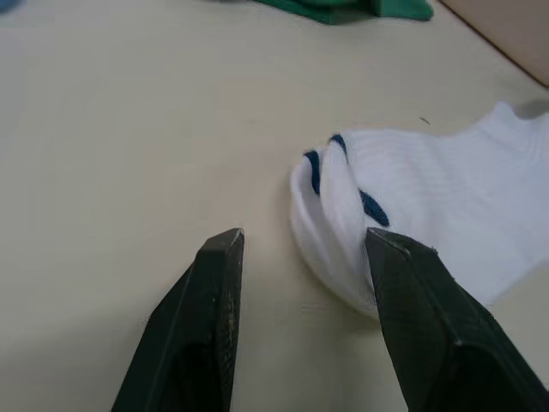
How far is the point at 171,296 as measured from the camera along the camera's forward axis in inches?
2.70

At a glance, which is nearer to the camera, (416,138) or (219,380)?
(219,380)

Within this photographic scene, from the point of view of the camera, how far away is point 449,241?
5.01 inches

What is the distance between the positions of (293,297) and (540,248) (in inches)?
4.74

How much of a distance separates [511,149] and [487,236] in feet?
0.251

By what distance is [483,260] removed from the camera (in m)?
0.128

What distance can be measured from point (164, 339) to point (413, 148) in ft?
0.428

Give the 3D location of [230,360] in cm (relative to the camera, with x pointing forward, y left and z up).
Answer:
(7.2, 0.9, -3.3)

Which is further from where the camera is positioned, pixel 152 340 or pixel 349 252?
pixel 349 252

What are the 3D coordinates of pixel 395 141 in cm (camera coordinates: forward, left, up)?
(14.6, -5.3, 2.8)

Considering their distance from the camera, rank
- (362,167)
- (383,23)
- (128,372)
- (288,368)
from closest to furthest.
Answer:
(128,372) < (288,368) < (362,167) < (383,23)

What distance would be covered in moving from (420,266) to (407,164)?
0.266 feet

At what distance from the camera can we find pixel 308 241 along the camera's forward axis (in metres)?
0.100

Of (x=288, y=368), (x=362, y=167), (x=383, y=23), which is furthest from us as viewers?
(x=383, y=23)

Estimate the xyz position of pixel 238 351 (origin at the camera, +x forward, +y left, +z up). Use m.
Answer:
(0.090, 0.009, -0.039)

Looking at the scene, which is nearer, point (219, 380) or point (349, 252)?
point (219, 380)

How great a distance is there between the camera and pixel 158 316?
0.064m

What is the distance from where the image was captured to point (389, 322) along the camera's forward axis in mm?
78

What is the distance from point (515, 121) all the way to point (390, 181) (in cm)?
13.4

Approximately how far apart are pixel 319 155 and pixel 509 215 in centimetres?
9.7

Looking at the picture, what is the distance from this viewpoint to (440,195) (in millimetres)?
139

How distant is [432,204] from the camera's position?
0.437 ft

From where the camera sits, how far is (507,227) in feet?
0.470
